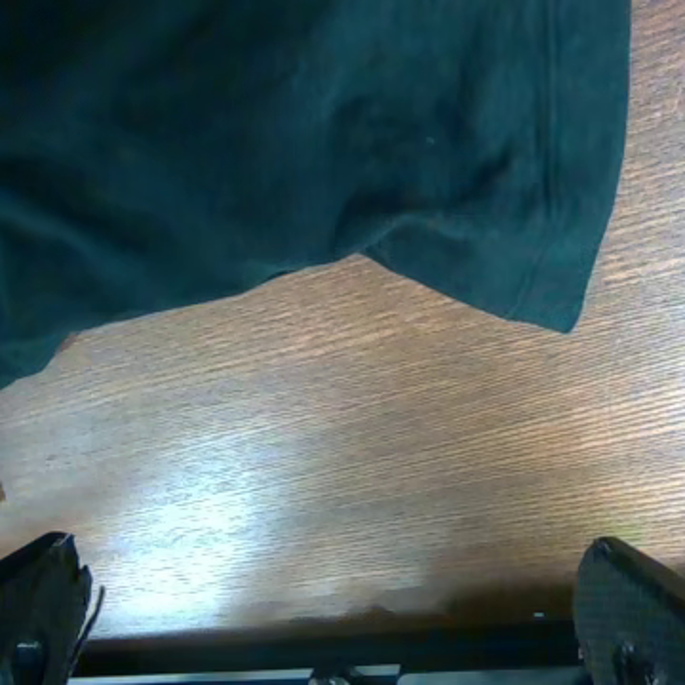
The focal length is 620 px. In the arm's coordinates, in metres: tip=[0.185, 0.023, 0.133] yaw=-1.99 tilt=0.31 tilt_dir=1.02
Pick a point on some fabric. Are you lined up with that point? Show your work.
Fabric: pixel (27, 170)
Spot straight below the gripper: (451, 295)
Gap right in the picture: about -0.172 m
Gap up in the picture: about 0.038 m
Picture right, in the arm's axes = (cos(yaw), sin(yaw)) = (cos(-1.99), sin(-1.99)) = (-0.407, -0.913)
Picture up, in the arm's axes = (-sin(yaw), cos(yaw)) = (0.913, -0.407)
Move = gap right * picture right + gap up * picture up = -0.172 * (-0.407, -0.913) + 0.038 * (0.913, -0.407) = (0.105, 0.142) m
Target = tip + move = (0.185, 0.023) + (0.105, 0.142) = (0.290, 0.165) m
Distance to move = sqrt(0.105^2 + 0.142^2) = 0.177 m
Lined up (within 0.02 m)? 0.177 >= 0.02, so no
